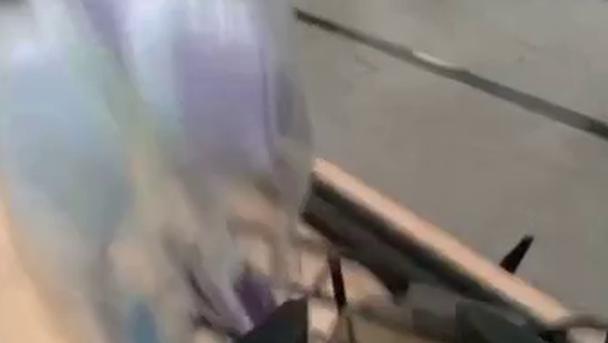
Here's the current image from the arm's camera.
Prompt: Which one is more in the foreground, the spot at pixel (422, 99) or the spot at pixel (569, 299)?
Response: the spot at pixel (569, 299)

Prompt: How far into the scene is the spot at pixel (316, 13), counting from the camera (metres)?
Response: 2.75m

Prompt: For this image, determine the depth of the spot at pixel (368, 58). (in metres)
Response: 2.34m

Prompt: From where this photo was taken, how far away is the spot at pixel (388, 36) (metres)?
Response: 2.47m

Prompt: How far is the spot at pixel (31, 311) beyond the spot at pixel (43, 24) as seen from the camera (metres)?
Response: 0.22m

